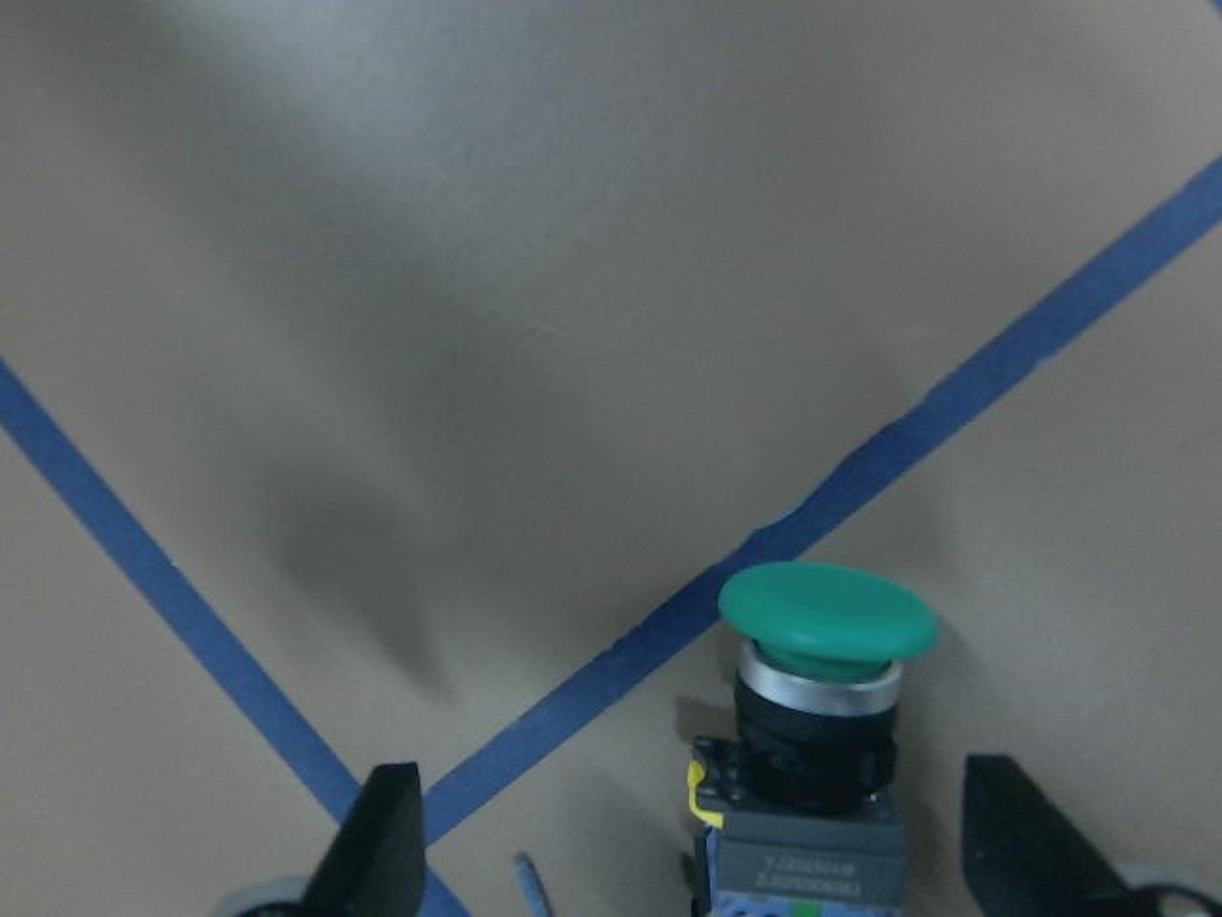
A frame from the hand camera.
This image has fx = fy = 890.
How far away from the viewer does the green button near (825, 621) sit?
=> 6.1 in
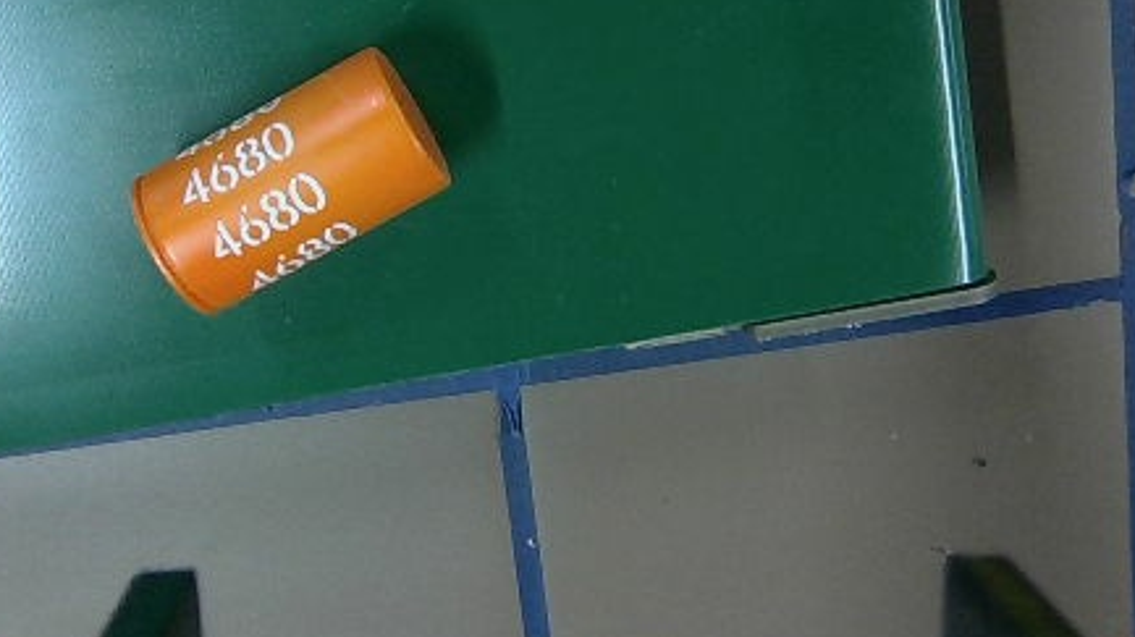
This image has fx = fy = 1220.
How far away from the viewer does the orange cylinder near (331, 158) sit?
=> 13.5 in
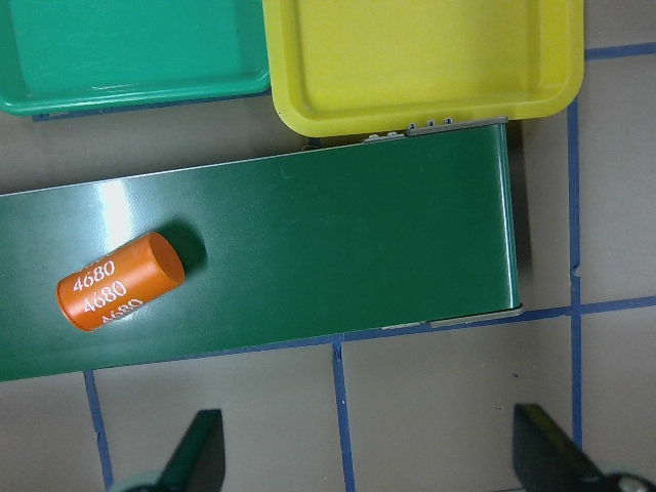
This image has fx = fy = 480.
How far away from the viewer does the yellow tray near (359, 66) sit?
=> 16.8 in
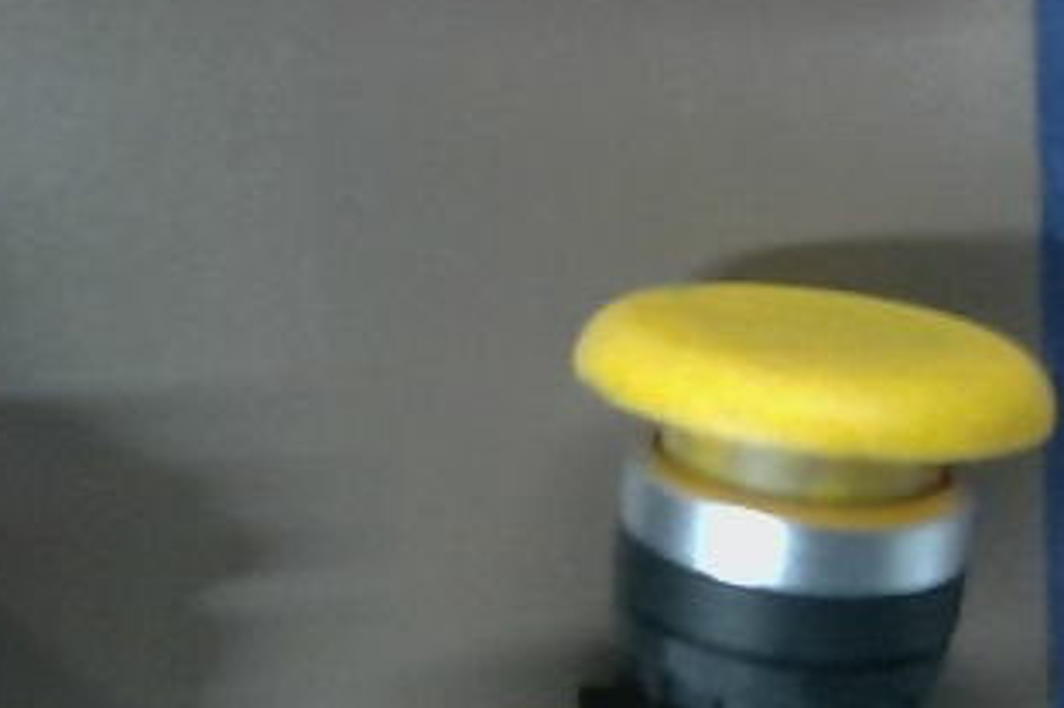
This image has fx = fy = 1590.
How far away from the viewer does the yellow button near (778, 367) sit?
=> 5.6 in
